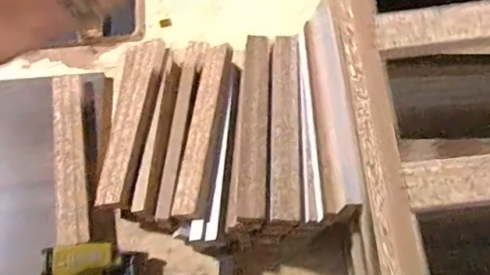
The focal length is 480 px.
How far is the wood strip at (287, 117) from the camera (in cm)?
70.7
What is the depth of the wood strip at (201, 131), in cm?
76.7
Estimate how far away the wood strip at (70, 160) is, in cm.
77.8
